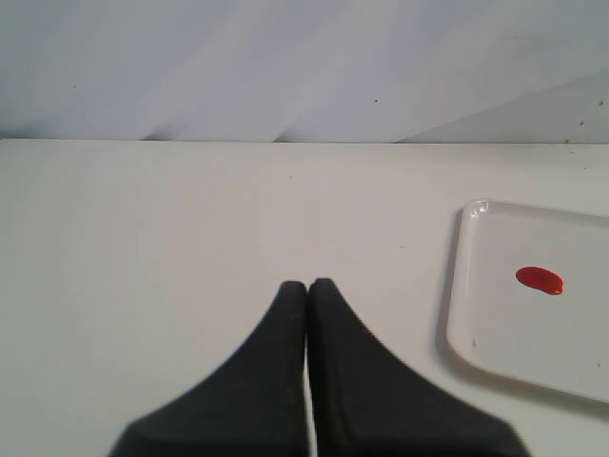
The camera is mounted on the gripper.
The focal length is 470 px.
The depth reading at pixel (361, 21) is 0.609 meters.
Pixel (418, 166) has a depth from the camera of 0.651 meters.
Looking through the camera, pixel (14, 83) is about 0.699 meters away.
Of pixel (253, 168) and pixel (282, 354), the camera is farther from pixel (253, 168).
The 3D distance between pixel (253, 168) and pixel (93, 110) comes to 0.275 meters.
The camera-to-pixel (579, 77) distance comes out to 0.638 meters.
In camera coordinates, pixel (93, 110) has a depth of 0.720 meters.
